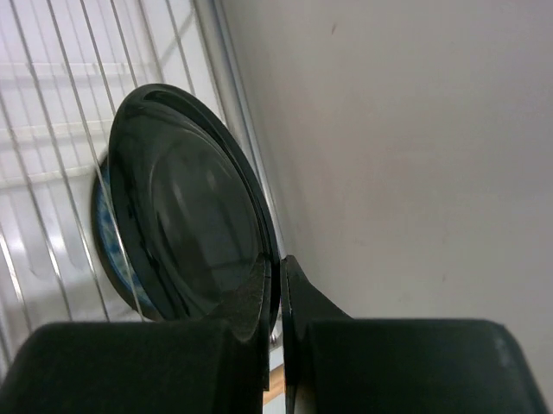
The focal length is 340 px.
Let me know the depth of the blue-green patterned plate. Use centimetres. 30.3 cm
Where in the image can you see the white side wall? (415, 129)
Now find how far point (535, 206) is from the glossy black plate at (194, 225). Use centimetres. 22.8 cm
